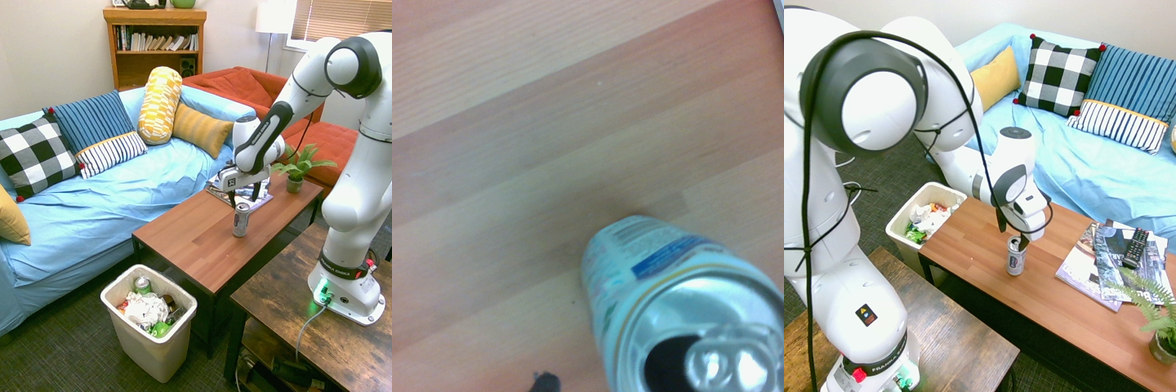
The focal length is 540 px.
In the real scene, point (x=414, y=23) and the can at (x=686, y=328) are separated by 8.6 inches, point to point.
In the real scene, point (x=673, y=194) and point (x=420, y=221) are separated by 5.4 inches, point to point.
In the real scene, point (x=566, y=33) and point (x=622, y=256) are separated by 5.5 inches, point to point.
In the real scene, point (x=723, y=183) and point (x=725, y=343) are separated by 6.4 inches, point to point.
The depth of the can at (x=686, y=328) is 5.8 inches.
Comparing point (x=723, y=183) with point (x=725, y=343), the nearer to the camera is point (x=725, y=343).
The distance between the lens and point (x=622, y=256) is 8.2 inches.
